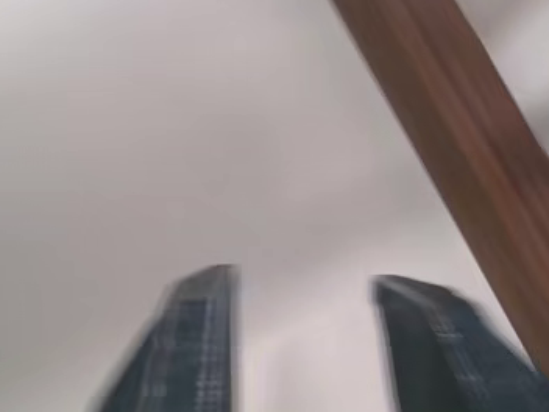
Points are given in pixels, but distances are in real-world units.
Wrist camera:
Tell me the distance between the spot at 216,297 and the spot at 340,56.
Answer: About 13.2 centimeters.
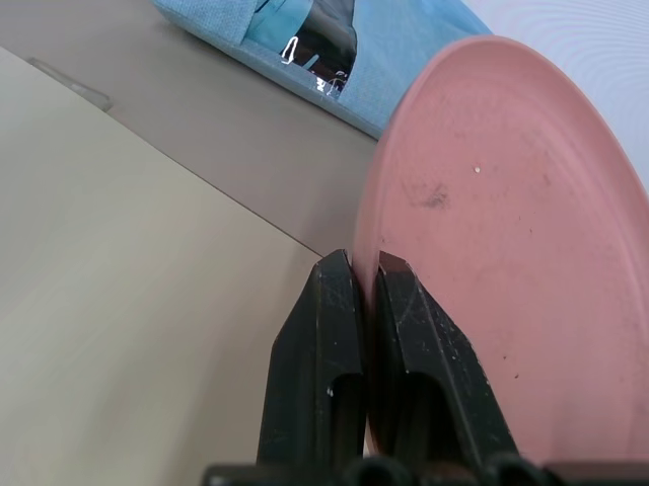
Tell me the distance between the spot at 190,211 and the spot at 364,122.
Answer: About 16.1 centimeters.
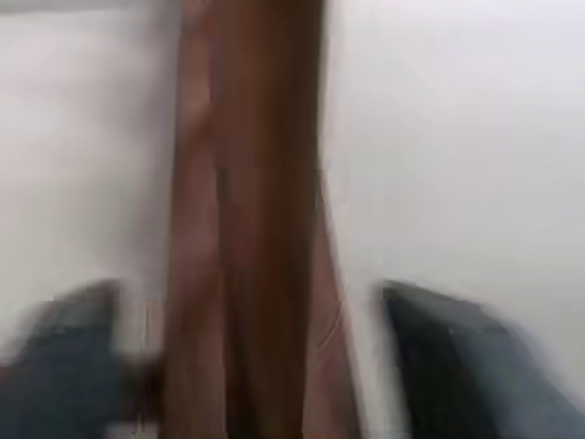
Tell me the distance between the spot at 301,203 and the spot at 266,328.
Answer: About 1.3 centimeters.
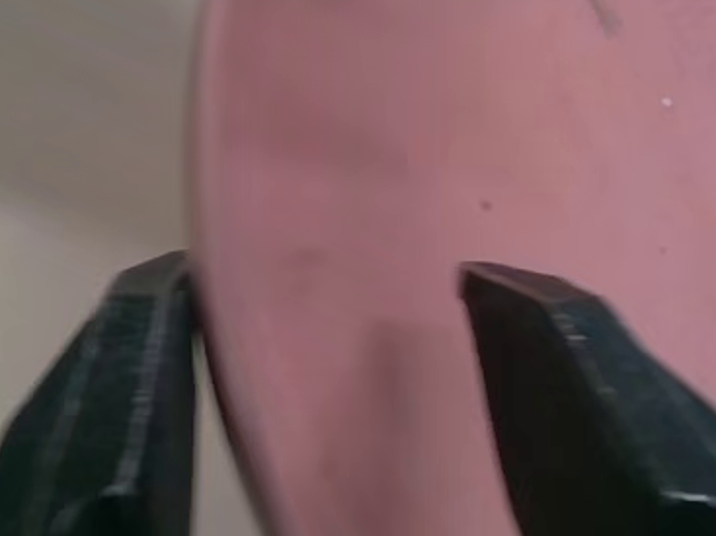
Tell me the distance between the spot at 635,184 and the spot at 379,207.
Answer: About 7.9 centimeters.
